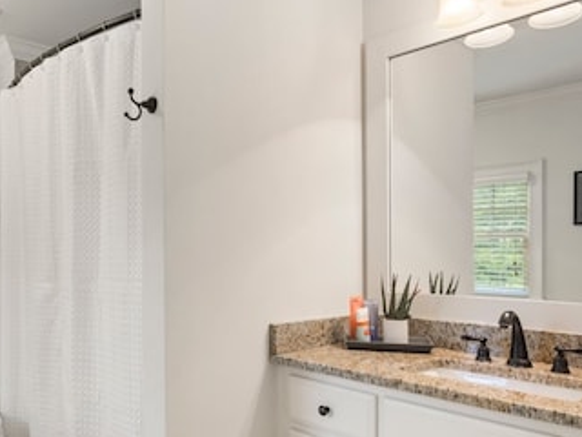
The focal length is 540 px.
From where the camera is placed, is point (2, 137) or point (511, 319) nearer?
point (511, 319)

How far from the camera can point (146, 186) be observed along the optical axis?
5.08 feet

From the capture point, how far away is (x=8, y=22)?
248cm

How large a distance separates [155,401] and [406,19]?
1641mm

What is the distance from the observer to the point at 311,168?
6.57 feet

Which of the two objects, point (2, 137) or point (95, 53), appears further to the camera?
point (2, 137)

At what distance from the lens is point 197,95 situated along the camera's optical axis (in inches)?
63.0

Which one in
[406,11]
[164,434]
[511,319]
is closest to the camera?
[164,434]

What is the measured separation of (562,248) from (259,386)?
1.07 metres

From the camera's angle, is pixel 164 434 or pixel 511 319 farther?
pixel 511 319

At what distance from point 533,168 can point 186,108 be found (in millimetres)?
1182

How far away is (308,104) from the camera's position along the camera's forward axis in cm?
200

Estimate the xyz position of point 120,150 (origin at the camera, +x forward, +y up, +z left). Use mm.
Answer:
(1748, 227, 571)

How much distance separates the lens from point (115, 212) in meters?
1.75

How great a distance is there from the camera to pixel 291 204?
1.91m

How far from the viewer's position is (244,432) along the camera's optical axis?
169 centimetres

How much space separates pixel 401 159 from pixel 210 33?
0.92m

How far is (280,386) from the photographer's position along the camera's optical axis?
1.81 meters

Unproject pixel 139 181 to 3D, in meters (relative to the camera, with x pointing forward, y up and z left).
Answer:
(1.69, 0.12, 0.49)

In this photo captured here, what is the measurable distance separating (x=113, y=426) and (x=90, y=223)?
2.35 ft

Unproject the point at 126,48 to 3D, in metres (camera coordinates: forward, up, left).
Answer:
(1.74, 0.55, 0.55)

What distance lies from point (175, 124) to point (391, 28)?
3.49ft

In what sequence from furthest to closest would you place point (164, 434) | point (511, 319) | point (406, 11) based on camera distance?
point (406, 11) > point (511, 319) > point (164, 434)
